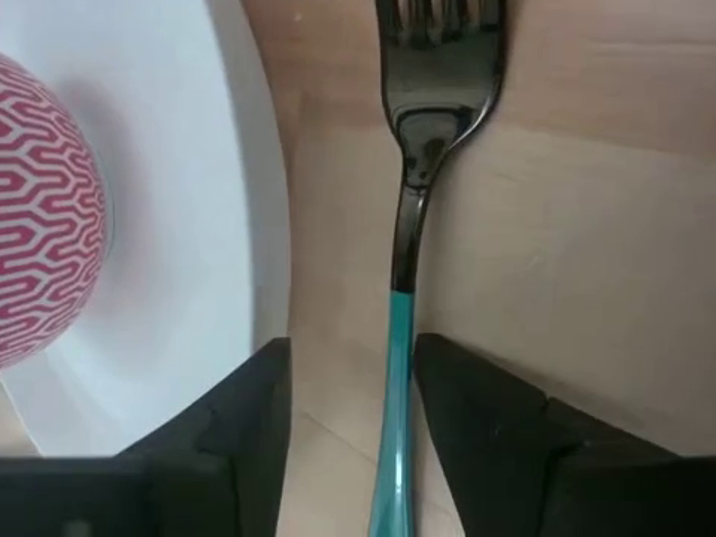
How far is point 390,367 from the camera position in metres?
0.098

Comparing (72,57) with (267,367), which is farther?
(72,57)

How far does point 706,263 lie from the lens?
0.221 feet

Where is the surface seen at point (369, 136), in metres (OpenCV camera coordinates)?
(0.002, -0.026, 0.096)

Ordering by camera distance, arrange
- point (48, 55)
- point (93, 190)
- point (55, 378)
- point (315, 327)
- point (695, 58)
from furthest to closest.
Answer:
1. point (55, 378)
2. point (48, 55)
3. point (93, 190)
4. point (315, 327)
5. point (695, 58)

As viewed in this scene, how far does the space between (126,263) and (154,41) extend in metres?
0.073

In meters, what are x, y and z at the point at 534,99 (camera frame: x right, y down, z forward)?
(0.027, -0.026, 0.076)

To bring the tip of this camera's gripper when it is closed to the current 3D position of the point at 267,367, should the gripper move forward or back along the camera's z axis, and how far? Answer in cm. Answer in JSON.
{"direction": "back", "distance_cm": 2.4}

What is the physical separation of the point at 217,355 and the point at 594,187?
10.4 centimetres

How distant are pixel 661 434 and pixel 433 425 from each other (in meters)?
0.037

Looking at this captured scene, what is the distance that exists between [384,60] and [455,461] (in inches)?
2.87

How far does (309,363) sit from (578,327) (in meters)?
0.062

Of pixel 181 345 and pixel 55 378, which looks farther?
pixel 55 378

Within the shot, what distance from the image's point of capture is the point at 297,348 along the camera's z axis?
119 mm

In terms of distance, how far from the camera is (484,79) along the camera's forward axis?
0.258 ft

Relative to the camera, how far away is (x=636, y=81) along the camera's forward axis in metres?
0.069

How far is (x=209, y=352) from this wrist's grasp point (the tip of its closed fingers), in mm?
52

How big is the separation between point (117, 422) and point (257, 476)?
147 mm

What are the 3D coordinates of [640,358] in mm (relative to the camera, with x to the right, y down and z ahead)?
(41, 13, 74)

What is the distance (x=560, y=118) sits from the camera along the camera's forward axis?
7.4 cm

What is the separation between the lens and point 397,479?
0.337 feet

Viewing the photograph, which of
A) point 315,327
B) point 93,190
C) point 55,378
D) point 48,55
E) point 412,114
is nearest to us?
point 412,114

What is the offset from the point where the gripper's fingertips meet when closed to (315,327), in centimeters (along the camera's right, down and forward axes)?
(-1.1, -0.5, 0.5)

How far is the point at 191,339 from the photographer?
0.143 meters

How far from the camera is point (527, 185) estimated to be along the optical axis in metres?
0.078

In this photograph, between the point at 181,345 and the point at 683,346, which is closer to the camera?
the point at 683,346

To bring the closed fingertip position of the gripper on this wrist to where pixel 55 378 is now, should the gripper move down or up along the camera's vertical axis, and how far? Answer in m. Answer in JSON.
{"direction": "down", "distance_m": 0.033}
